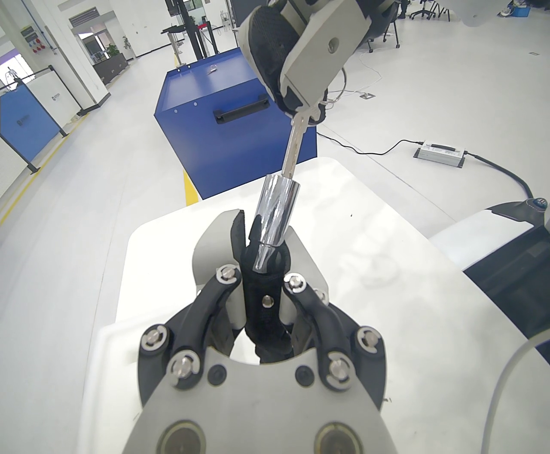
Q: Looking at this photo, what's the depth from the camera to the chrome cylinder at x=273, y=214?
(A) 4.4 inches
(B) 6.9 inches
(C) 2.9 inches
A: A
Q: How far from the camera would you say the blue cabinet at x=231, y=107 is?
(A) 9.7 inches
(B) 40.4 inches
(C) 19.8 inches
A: C
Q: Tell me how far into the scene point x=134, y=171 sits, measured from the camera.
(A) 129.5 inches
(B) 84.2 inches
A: B
